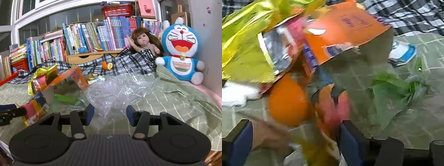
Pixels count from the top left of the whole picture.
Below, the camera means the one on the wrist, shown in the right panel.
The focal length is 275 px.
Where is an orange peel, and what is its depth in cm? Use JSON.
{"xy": [288, 102], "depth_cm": 24.0}
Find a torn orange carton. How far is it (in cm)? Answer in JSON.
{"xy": [343, 34], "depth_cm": 27.8}
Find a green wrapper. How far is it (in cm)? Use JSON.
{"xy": [394, 93], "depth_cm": 25.1}
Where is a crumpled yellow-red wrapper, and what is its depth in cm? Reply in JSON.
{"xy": [317, 158], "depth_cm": 19.5}
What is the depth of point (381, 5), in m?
0.639
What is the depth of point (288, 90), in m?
0.243
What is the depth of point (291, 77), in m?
0.248
